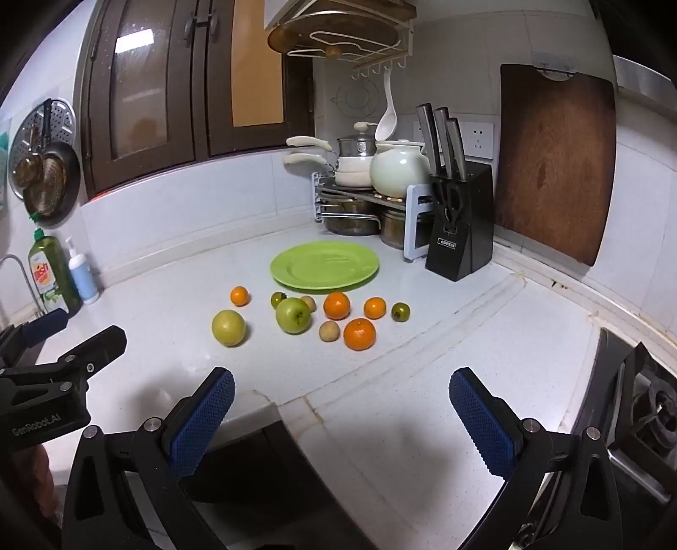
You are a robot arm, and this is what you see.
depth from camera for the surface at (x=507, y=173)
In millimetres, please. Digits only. 435
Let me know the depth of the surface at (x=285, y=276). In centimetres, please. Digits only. 48.8
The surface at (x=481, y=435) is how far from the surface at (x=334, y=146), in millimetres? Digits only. 839
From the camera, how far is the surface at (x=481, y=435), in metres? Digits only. 0.073
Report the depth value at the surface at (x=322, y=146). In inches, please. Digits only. 25.2
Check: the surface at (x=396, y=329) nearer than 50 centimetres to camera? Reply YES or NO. YES.
